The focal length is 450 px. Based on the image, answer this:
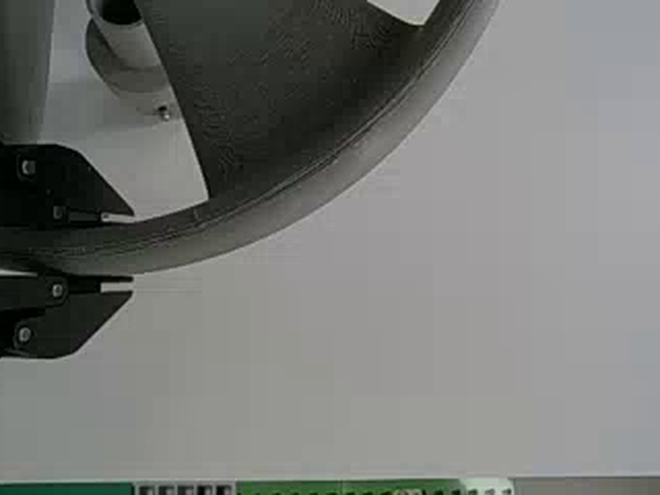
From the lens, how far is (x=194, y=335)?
1.074 ft

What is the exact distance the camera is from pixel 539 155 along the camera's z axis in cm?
38.8

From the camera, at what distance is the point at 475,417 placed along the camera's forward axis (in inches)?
13.92

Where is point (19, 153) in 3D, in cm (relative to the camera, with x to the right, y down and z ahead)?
(-7.9, -2.4, 10.9)

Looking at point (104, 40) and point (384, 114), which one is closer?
point (384, 114)

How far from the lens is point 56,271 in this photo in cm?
12.4

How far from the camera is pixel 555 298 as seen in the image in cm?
37.5

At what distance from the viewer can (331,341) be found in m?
0.342

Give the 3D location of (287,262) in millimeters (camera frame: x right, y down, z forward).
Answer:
(-33, 12, 344)

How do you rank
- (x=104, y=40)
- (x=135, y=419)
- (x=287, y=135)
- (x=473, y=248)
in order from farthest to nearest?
(x=473, y=248), (x=135, y=419), (x=104, y=40), (x=287, y=135)

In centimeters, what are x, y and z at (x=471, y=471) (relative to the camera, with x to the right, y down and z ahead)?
(11.0, 17.5, 34.8)

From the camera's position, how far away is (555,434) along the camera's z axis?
363mm

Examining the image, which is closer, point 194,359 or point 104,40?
point 104,40

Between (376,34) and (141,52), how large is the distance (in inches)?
6.71

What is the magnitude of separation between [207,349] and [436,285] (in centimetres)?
18.5

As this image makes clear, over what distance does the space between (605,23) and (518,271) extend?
0.246 m

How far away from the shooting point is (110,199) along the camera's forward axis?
0.137 m

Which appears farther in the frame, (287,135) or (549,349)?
(549,349)

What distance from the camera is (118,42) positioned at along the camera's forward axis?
23.9 cm

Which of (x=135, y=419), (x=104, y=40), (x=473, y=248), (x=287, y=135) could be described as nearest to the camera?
(x=287, y=135)

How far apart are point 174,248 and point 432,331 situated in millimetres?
275

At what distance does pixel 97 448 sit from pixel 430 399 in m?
0.249

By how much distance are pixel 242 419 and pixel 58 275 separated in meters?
0.234
